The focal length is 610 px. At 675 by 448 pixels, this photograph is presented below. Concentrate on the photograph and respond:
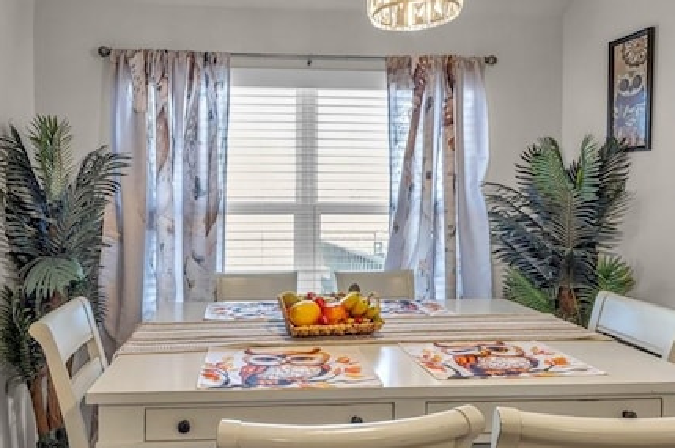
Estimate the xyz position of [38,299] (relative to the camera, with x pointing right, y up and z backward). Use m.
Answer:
(-1.19, -0.30, -2.43)

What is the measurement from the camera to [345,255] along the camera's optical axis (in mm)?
3286

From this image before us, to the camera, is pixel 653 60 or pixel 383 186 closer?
pixel 653 60

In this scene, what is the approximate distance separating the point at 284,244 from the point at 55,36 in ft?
5.01

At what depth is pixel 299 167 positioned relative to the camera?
10.7 ft

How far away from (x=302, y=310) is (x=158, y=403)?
56 cm

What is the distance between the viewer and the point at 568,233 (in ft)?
8.72

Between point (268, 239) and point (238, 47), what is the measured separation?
1.00 meters

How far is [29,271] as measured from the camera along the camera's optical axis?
8.08 feet

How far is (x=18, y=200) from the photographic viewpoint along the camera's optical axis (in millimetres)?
2515

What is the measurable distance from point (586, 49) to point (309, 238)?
1733mm

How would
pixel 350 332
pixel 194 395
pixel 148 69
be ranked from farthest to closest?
1. pixel 148 69
2. pixel 350 332
3. pixel 194 395

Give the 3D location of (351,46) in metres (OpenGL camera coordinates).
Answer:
(0.07, 0.93, -3.21)

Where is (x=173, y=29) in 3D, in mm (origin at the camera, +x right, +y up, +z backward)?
(-830, 989, -3116)

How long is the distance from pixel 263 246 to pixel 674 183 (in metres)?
1.95

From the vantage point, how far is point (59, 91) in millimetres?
3039

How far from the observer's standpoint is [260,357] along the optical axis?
61.8 inches

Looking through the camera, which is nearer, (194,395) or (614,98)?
(194,395)

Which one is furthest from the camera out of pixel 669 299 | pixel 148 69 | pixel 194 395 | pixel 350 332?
pixel 148 69

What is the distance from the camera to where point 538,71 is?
332 cm

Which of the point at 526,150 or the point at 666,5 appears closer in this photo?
the point at 666,5

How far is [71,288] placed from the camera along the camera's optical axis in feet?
8.57

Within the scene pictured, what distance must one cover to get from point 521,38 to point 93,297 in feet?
8.38
